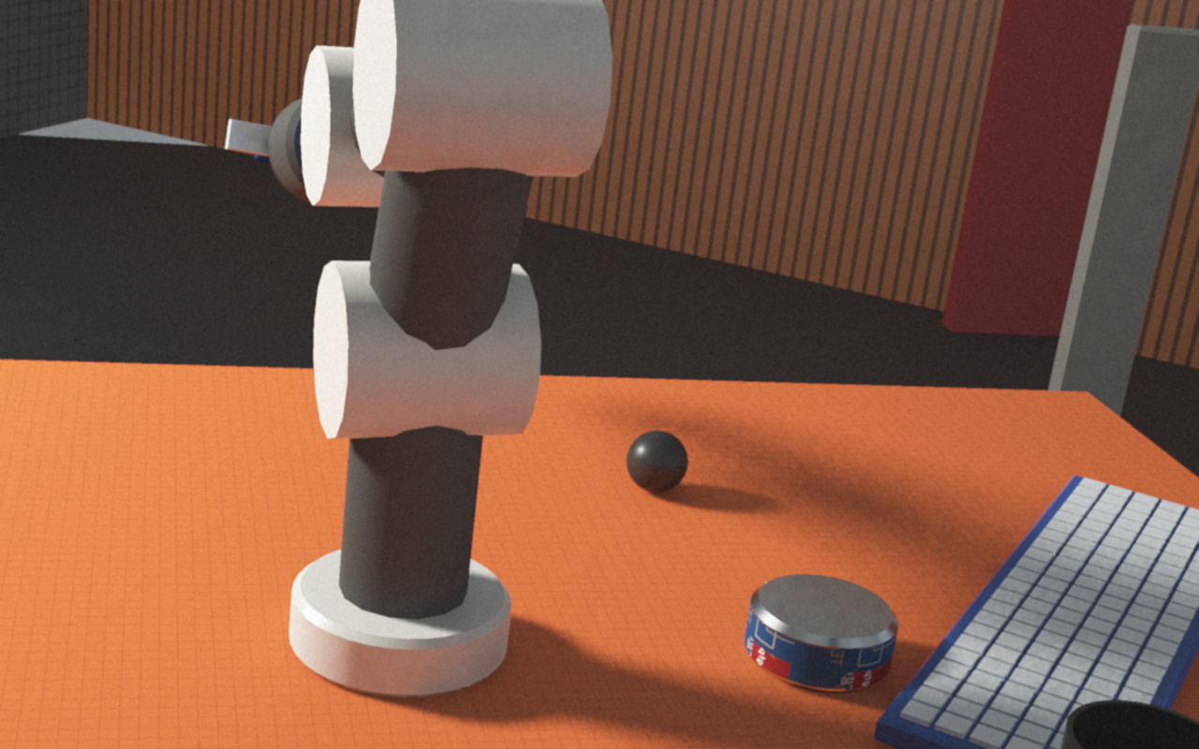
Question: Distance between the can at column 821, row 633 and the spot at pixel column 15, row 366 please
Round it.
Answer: 2 feet or so.

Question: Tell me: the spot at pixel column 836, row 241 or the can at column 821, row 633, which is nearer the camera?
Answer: The closer one is the can at column 821, row 633.

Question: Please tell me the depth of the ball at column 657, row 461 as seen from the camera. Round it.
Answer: Its depth is about 4 feet.

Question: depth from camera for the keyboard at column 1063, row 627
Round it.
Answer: Around 3 feet.

